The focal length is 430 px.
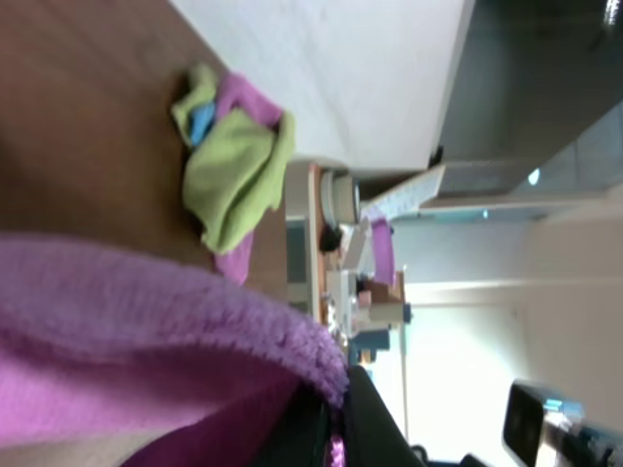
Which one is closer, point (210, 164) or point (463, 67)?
point (210, 164)

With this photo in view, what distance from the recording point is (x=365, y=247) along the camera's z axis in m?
1.50

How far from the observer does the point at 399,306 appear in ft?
6.11

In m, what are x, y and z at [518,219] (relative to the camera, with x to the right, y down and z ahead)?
(1.448, -0.100, 2.892)

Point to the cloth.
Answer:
(81, 344)

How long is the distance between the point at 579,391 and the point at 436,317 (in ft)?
3.46

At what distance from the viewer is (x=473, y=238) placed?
296.7 centimetres

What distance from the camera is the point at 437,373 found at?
3.02 metres

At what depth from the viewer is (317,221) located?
130.5 cm

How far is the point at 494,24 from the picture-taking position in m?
0.73

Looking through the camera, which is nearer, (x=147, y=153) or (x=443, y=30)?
(x=147, y=153)

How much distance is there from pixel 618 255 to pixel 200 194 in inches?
123.01

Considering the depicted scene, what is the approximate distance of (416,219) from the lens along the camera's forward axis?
3.04 metres

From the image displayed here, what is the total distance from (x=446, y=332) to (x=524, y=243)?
82.9 cm

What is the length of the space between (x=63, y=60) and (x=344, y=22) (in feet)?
1.36

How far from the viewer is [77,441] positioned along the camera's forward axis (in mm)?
332

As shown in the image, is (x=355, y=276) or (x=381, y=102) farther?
(x=355, y=276)

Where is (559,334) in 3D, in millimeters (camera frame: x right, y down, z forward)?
(1707, 694, 2826)
